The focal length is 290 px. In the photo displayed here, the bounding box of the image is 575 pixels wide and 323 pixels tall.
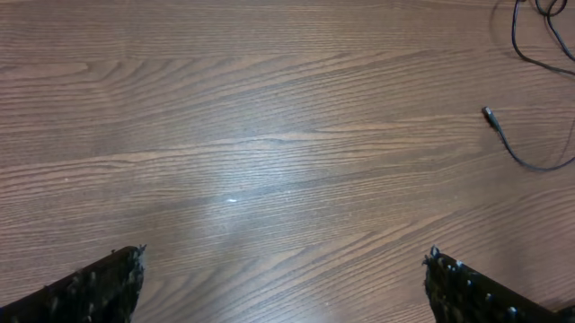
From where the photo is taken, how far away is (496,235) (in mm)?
493

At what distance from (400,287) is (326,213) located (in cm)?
16.0

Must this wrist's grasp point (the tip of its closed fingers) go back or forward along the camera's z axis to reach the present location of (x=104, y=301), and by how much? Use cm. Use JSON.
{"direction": "back", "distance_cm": 1.9}

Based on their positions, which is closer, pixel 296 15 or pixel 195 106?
pixel 195 106

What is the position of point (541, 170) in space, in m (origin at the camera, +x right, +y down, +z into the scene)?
(0.474, 0.017, 0.542)

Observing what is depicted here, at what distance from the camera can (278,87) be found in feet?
1.415

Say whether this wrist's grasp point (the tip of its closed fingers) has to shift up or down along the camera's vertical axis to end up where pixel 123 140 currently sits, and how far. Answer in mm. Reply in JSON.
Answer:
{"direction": "up", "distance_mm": 61}

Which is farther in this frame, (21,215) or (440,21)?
(440,21)

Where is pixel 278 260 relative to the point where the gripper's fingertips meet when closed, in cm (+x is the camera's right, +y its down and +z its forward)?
(-1.3, 10.0, 29.8)

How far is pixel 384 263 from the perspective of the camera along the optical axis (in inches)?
17.04

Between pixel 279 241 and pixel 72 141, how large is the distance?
28.8 cm

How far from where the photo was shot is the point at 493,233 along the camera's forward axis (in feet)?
1.613

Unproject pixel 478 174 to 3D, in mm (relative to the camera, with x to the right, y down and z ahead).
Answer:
(329, 22, 502)

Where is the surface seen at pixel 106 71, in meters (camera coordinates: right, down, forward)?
(-0.235, -0.117, 0.374)

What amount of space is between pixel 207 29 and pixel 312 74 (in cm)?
16.6

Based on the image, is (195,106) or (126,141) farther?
(195,106)

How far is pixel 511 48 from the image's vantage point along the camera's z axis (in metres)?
0.571

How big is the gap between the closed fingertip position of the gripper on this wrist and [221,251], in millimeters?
306

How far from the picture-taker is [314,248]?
409 mm

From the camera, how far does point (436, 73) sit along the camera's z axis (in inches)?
20.17

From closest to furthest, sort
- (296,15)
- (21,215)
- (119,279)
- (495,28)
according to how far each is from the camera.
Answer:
1. (119,279)
2. (21,215)
3. (296,15)
4. (495,28)

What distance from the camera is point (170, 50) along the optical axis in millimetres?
399

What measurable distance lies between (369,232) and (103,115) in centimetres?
39.6

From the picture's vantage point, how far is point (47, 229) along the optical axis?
332mm

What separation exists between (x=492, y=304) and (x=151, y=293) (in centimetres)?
37.6

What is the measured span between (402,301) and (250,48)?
1.439 ft

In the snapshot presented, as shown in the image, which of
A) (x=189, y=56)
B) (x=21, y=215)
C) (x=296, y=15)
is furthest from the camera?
(x=296, y=15)
